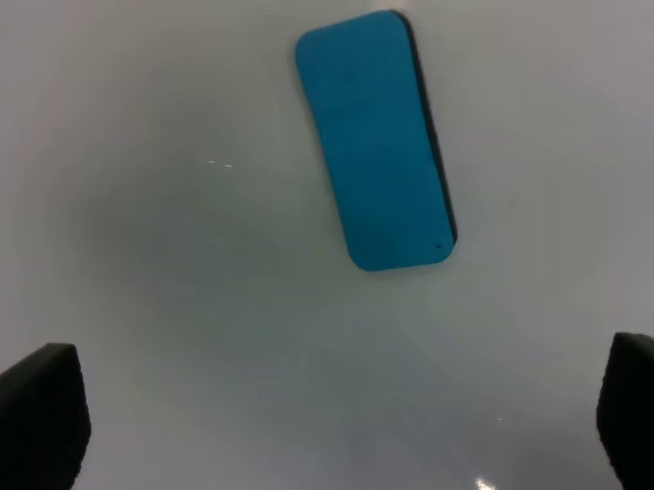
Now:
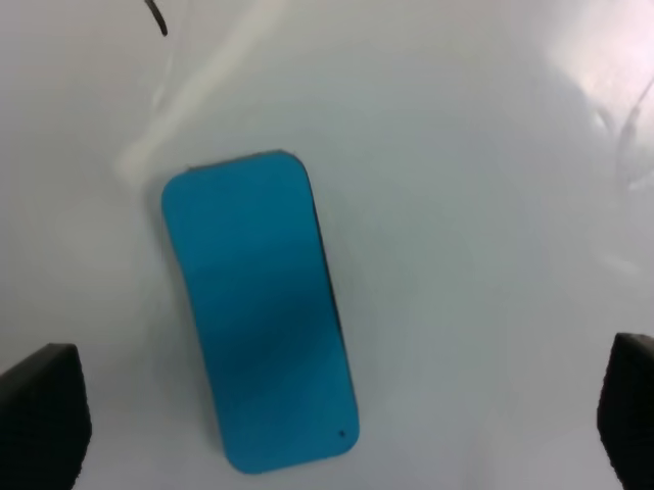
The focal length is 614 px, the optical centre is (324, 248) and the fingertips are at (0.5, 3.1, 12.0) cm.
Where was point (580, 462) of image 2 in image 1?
out of view
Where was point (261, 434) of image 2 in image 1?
[374, 240]
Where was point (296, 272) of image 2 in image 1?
[399, 108]
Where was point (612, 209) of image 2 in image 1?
out of view
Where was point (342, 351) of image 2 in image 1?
[439, 179]
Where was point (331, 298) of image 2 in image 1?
[428, 132]
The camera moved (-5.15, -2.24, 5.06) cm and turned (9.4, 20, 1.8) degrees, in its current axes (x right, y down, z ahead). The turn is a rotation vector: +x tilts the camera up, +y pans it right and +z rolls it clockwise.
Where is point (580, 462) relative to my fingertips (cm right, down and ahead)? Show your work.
Match in image 1: out of view, so can't triangulate
Depth ~ 23.9 cm
Right of the camera ~ 9.8 cm
Down from the camera ~ 8.2 cm
From the fingertips = (right, down, depth) - fingertips = (9.8, 8.2, 23.9) - (0.5, 3.1, 12.0) = (9.3, 5.1, 11.9) cm
If I closed now, would that point be between the fingertips? no
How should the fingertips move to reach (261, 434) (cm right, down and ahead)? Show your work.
Match in image 1: (374, 240)
Lens distortion: small
Without the rotation = (374, 240) rotated by (-9.4, -20, -1.8) degrees = (156, 346)
Disparity in x = 156 - 261 = -105 px
Pixels from centre = 156 - 324 = -168 px
Depth = (focal length * move right - pixels from centre * move ahead) / disparity = (614 * (-5.15) - (-168) * 5.06) / (-105) = (-3162.1 - (-850.08)) / (-105) = -2312.02 / (-105) = 22.0 cm
Right of the camera = (x - centre x) * depth / focal length = (261 - 324) * 22.0 / 614 = -2.3 cm
Down from the camera = (y - centre y) * depth / focal length = (434 - 248) * 22.0 / 614 = 6.7 cm
From the fingertips = (right, down, depth) - fingertips = (-2.3, 6.7, 22.0) - (0.5, 3.1, 12.0) = (-2.8, 3.6, 10.0) cm
If I closed now, would that point be between the fingertips? no
